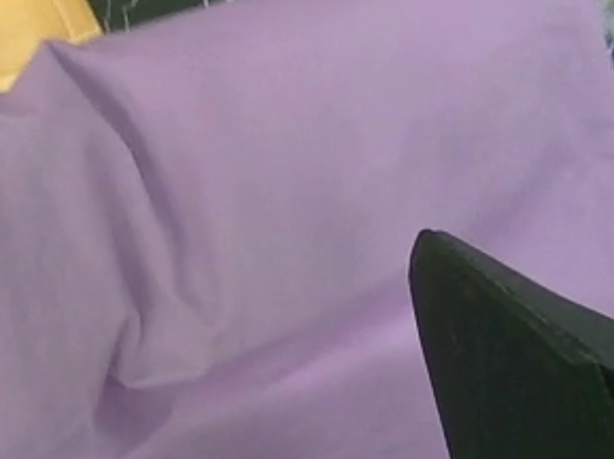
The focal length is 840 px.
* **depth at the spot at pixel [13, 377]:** 0.25 m
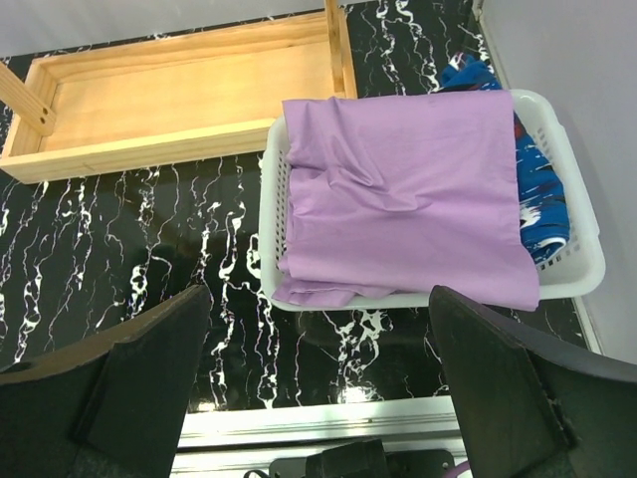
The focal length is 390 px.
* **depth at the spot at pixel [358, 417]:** 0.45 m
